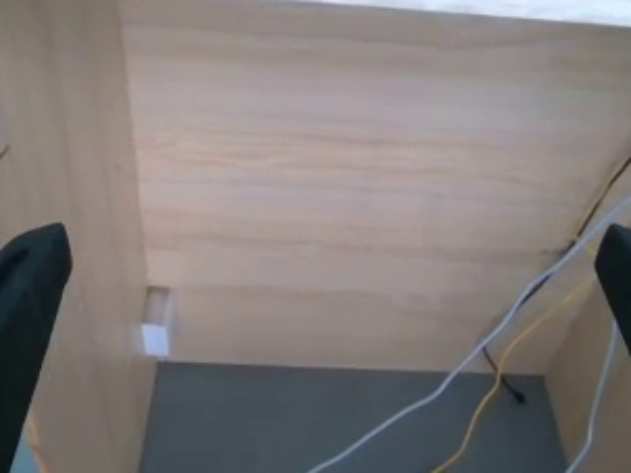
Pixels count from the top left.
Tell me which of the point at column 211, row 226 and the point at column 30, row 76 is more distant from the lens. Answer in a sentence.
It's the point at column 211, row 226.
Tell me which of the point at column 450, row 332 and the point at column 344, row 121 is more distant from the lens. Answer in a sentence.
It's the point at column 450, row 332.
Tell me which of the point at column 184, row 144 and the point at column 546, row 332 is more distant from the lens. Answer in a sentence.
It's the point at column 546, row 332.
What is the depth value of the point at column 425, row 240? A rough figure will do. Tell me briefly.
Looks like 108 cm.
How long would a straight line from the point at column 30, row 76 to the point at column 211, row 226 be? A rough figure will do. Answer in a sentence.
It's about 54 cm.
